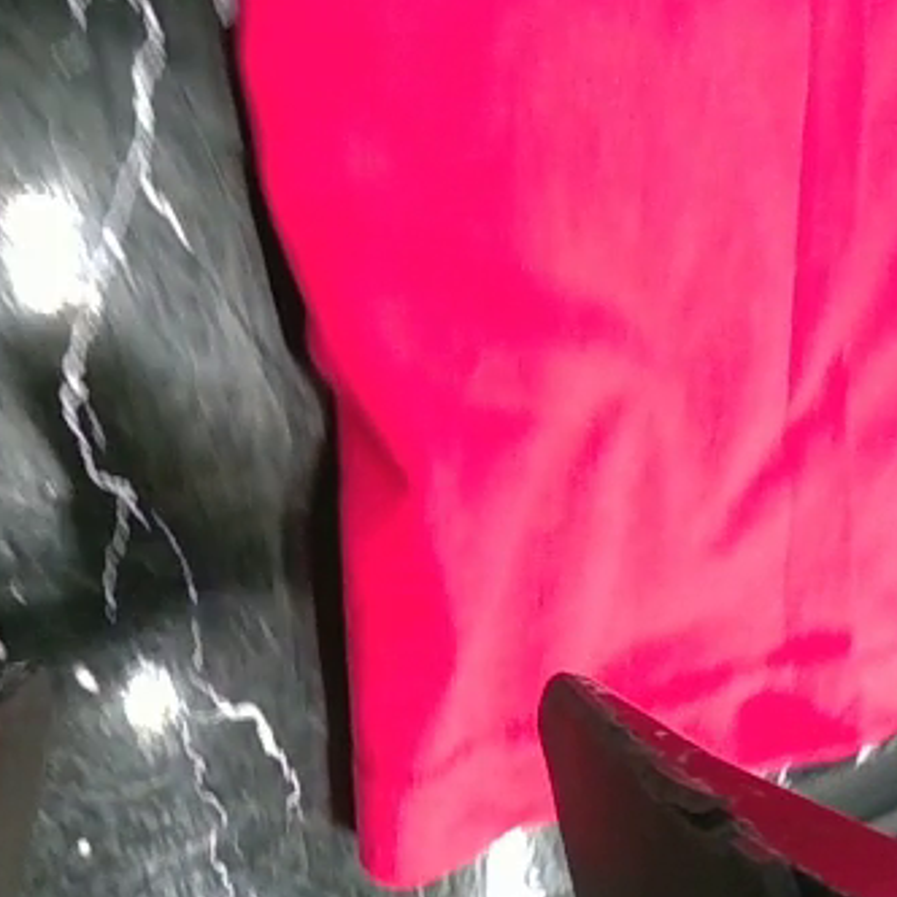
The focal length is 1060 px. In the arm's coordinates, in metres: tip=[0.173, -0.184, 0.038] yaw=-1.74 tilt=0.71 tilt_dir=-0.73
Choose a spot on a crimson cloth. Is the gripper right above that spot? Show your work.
Crimson cloth: pixel (722, 233)
Spot straight below the gripper: (225, 634)
Gap right in the image: about 0.092 m
Gap up in the image: about 0.064 m
Image right, in the arm's axes = (cos(yaw), sin(yaw)) = (cos(-1.74), sin(-1.74)) = (-0.168, -0.986)
Image up, in the arm's axes = (-sin(yaw), cos(yaw)) = (0.986, -0.168)
Move = gap right * image right + gap up * image up = 0.092 * (-0.168, -0.986) + 0.064 * (0.986, -0.168) = (0.048, -0.101) m
Target = tip + move = (0.173, -0.184) + (0.048, -0.101) = (0.221, -0.285) m
Length of the move = sqrt(0.048^2 + (-0.101)^2) = 0.112 m
Lined up (within 0.02 m)? 0.112 >= 0.02, so no
